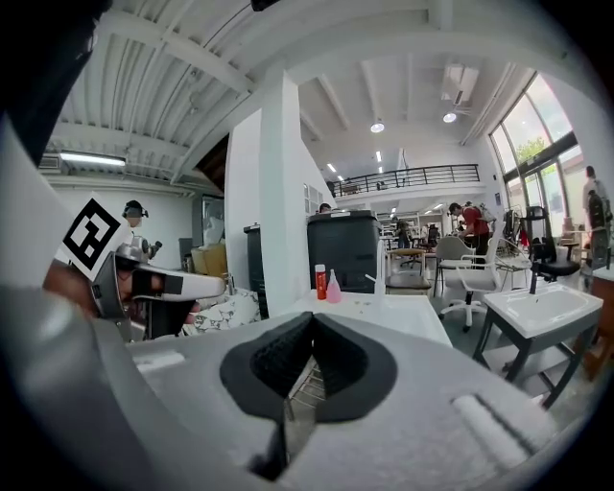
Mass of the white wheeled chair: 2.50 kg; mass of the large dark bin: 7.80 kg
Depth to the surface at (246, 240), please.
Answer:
161.6 cm
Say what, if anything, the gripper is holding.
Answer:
Nothing visible
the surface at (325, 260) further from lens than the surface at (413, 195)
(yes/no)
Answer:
No
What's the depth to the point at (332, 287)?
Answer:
82.2 cm
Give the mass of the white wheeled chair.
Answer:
The white wheeled chair has a mass of 2.50 kg.
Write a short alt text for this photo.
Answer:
A fisheye view over a gripper's dark jaws shows a bright, high-ceilinged workshop with tables, chairs and people in the background.
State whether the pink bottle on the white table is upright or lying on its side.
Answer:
The pink bottle is standing upright.
